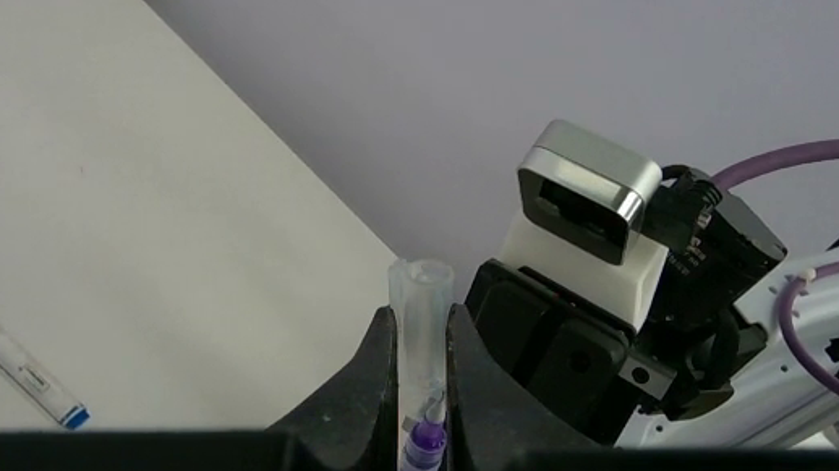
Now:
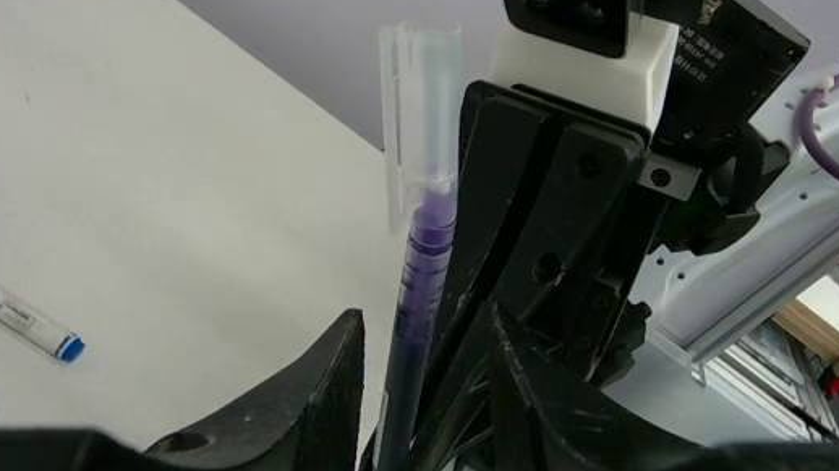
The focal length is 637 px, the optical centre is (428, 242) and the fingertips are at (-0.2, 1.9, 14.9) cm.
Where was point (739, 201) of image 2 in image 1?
[714, 376]
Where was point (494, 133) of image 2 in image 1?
[499, 318]
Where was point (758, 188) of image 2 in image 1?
[733, 366]
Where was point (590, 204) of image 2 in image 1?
[577, 394]
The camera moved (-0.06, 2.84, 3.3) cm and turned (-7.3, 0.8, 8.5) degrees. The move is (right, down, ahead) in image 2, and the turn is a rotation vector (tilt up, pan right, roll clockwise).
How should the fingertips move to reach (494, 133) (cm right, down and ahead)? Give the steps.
Same point in image 1: (499, 318)
Lens distortion: small
With the camera's turn undone = (499, 318) rotated by (7.3, -0.8, -8.5) degrees = (494, 226)
Disparity in y = 226 - 133 = 93 px
Pixels from centre = 226 - 242 = -16 px
Depth = (focal length * move down - pixels from centre * move ahead) / disparity = (637 * 2.84 - (-16) * 3.3) / 93 = (1809.08 - (-52.8)) / 93 = 1861.88 / 93 = 20.0 cm
Right of the camera = (x - centre x) * depth / focal length = (494 - 428) * 20.0 / 637 = 2.1 cm
Down from the camera = (y - centre y) * depth / focal length = (133 - 242) * 20.0 / 637 = -3.4 cm
From the fingertips = (right, down, depth) - fingertips = (2.1, -3.4, 20.0) - (-0.2, 1.9, 14.9) = (2.3, -5.3, 5.1) cm
If I closed now, would that point be between the fingertips? no
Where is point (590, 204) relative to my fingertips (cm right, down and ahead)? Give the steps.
Same point in image 1: (577, 394)
Lens distortion: small
With the camera's turn undone = (577, 394) rotated by (7.3, -0.8, -8.5) degrees = (579, 288)
Disparity in y = 288 - 204 = 84 px
Pixels from centre = 288 - 242 = 46 px
Depth = (focal length * move down - pixels from centre * move ahead) / disparity = (637 * 2.84 - 46 * 3.3) / 84 = (1809.08 - 151.8) / 84 = 1657.28 / 84 = 19.7 cm
Right of the camera = (x - centre x) * depth / focal length = (590 - 428) * 19.7 / 637 = 5.0 cm
Down from the camera = (y - centre y) * depth / focal length = (204 - 242) * 19.7 / 637 = -1.2 cm
From the fingertips = (right, down, depth) - fingertips = (5.0, -1.2, 19.7) - (-0.2, 1.9, 14.9) = (5.2, -3.1, 4.8) cm
If I closed now, would that point be between the fingertips? no
